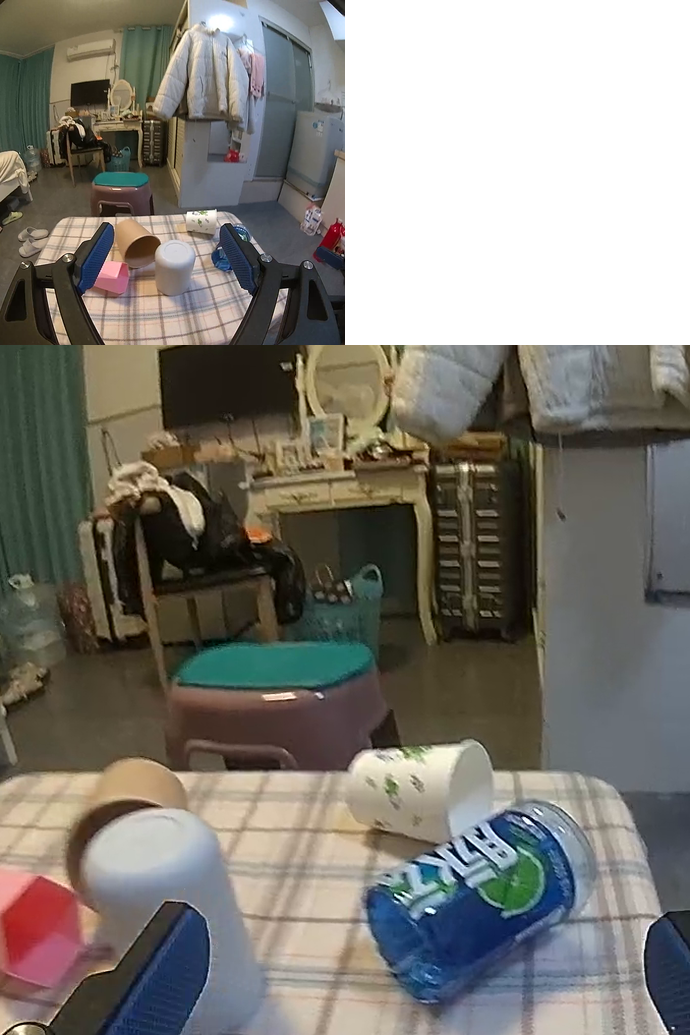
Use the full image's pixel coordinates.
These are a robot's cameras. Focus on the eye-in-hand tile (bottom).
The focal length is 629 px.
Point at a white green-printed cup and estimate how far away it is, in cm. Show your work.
Position in the image: (420, 787)
Opposite edges: (343, 802), (495, 787)
Size in pixels = sqrt((495 - 343)^2 + (802 - 787)^2) = 153 px
Physical size ≈ 10.3 cm
Distance from the camera = focal length * physical size / size in pixels = 629 * 10.3 / 153 = 42.3 cm
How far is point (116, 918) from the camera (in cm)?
24.7
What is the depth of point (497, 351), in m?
0.880
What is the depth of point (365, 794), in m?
0.411
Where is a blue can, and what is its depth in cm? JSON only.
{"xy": [481, 899], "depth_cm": 28.4}
